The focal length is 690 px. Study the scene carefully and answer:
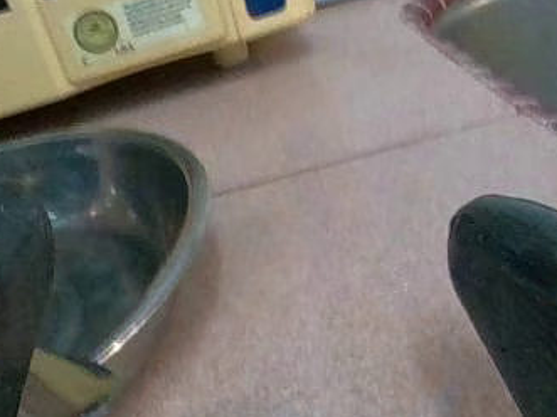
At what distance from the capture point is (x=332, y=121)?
27.2 centimetres

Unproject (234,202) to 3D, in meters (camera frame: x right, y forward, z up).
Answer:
(-0.015, 0.232, 0.002)

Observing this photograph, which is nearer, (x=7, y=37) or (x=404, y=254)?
(x=404, y=254)

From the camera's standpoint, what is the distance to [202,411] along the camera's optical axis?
15.3 cm

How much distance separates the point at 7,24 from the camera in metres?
0.285

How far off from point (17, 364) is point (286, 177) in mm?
166

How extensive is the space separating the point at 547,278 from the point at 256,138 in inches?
7.88

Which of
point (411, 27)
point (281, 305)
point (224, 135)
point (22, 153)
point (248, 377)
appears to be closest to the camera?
point (248, 377)

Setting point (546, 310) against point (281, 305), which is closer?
point (546, 310)

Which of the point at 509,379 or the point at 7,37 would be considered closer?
the point at 509,379

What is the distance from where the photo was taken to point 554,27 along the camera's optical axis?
1.329 feet

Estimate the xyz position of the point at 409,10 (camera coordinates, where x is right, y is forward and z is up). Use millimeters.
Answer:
(71, 374, 109)

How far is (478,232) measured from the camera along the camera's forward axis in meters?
0.097

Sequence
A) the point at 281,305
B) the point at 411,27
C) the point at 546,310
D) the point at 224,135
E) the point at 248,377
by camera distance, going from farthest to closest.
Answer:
the point at 411,27 > the point at 224,135 > the point at 281,305 > the point at 248,377 > the point at 546,310

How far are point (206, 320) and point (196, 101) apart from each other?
164mm

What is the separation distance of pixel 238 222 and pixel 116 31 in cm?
12.8

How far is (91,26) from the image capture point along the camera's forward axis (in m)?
0.293

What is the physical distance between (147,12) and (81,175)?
10.6cm

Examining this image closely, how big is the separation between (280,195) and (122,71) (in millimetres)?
123

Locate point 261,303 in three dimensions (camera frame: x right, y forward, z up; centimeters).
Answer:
(-0.5, 18.2, -2.5)

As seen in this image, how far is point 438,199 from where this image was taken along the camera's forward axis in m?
0.208

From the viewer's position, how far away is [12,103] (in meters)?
0.302

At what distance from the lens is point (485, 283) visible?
3.73 inches
